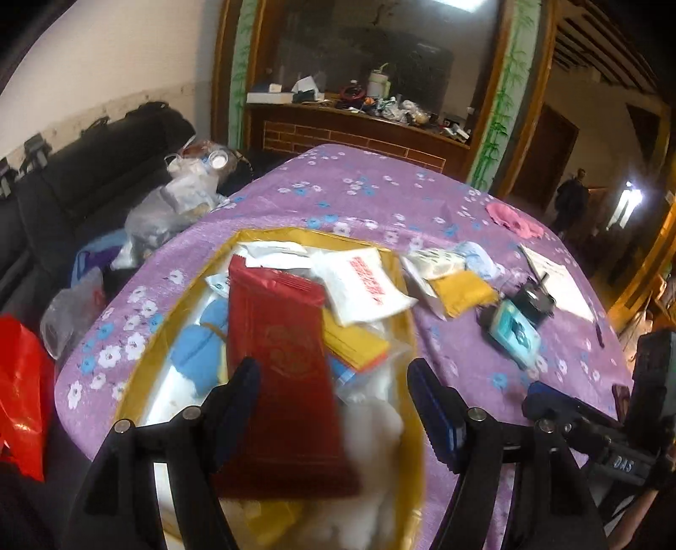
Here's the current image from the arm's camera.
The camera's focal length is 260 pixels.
Between the surface at (450, 262) and the surface at (371, 210), which is nearer the lens? Format: JSON Answer: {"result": "surface at (450, 262)"}
Between the surface at (236, 386) and the surface at (371, 405), which is nearer the lens? Format: JSON Answer: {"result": "surface at (236, 386)"}
Between the surface at (524, 234) and the surface at (237, 165), which is nearer the lens? Format: JSON Answer: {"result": "surface at (524, 234)"}
Tell me how far into the scene the surface at (340, 100) sits, measured from the camera. (in mm) No need to be exact. Format: JSON Answer: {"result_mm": 1075}
Could you tell me how far apart the surface at (340, 100) and the surface at (450, 262) really are? (in mm) No need to be exact. Format: JSON Answer: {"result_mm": 1225}
how far is the surface at (371, 405) from the surface at (236, 386) in real life
(in mm) No need to be exact. Format: JSON Answer: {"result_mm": 99}
